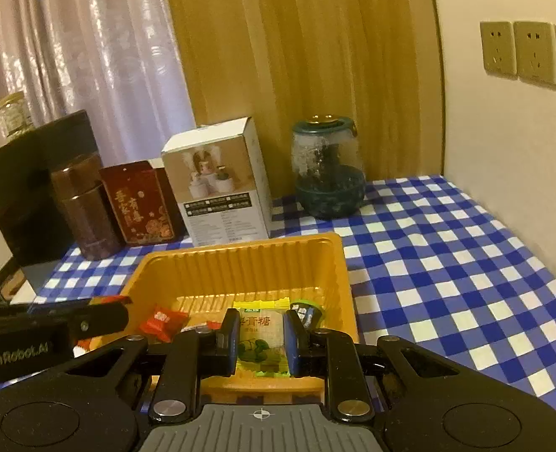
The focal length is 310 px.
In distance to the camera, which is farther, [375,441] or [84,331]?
[84,331]

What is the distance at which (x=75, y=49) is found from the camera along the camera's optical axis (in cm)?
112.6

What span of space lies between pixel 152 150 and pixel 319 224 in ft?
3.913

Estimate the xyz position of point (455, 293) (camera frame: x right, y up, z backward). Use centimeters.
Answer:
(22.6, -8.2, -34.7)

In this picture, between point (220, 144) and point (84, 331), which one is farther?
point (220, 144)

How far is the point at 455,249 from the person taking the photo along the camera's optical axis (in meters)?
0.417

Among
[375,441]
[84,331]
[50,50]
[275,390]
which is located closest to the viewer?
[375,441]

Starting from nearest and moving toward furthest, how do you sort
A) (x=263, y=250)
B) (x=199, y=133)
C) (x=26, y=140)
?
(x=263, y=250)
(x=199, y=133)
(x=26, y=140)

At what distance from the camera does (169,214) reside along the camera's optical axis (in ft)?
1.777

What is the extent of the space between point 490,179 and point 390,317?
349 millimetres

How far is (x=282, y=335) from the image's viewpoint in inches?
4.99

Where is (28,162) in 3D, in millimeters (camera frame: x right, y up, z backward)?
(-651, 178, -619)

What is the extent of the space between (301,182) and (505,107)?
1.240 feet

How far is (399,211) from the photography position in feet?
1.748

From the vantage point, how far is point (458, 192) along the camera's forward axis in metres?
0.558

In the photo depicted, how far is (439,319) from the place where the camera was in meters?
0.319

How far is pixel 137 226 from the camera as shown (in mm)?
548

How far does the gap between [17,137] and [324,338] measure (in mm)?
908

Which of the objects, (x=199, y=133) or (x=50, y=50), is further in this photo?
(x=50, y=50)

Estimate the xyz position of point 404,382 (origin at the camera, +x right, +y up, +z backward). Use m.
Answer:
(0.030, -0.036, -0.063)

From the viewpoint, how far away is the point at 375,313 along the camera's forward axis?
0.349 m

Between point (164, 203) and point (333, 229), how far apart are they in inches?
11.66

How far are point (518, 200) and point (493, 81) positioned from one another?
199 mm
